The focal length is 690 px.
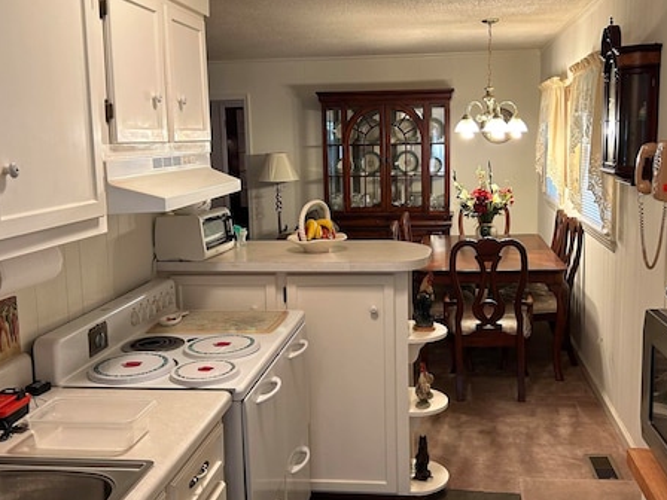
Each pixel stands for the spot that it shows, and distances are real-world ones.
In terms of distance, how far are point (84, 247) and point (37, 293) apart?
11.6 inches

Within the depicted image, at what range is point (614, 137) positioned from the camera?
3.17 m

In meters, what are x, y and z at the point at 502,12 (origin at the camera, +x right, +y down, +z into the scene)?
(1.10, -1.54, 4.34)

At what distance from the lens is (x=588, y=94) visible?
3.88m

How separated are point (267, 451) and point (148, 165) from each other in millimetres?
963

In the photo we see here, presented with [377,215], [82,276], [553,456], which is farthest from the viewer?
[377,215]

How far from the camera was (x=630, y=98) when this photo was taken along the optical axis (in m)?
2.98

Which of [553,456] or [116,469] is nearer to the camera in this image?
[116,469]

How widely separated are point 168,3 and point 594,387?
3.26 metres

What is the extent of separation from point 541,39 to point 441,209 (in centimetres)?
176

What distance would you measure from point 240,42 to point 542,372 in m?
3.48

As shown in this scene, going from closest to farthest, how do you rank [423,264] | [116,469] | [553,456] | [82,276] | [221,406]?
[116,469] → [221,406] → [82,276] → [423,264] → [553,456]

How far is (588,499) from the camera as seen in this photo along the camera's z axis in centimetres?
293

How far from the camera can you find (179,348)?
233cm

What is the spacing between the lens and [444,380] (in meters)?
4.42

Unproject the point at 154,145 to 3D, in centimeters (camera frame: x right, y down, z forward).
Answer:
(-56, -33, 219)

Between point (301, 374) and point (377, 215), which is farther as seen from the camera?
point (377, 215)

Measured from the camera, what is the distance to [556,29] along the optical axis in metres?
5.08

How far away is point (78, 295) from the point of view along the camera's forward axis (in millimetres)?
2303

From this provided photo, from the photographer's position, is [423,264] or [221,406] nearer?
[221,406]

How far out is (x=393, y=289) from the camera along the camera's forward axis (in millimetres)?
2727

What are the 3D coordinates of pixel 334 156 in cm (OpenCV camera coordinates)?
(1, -89, 656)

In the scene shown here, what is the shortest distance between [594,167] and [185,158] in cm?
231
